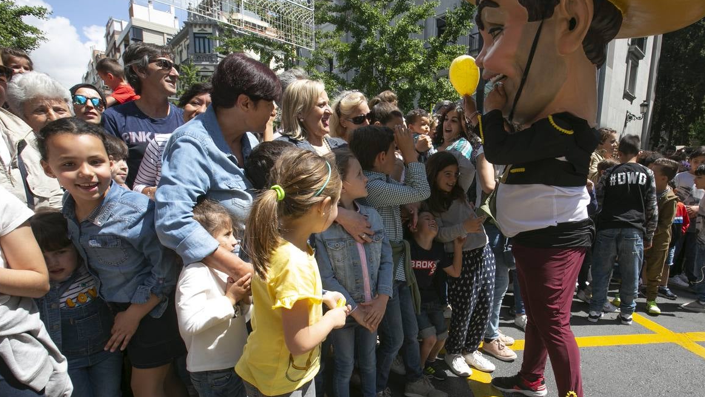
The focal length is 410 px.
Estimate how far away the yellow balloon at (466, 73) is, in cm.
265.8
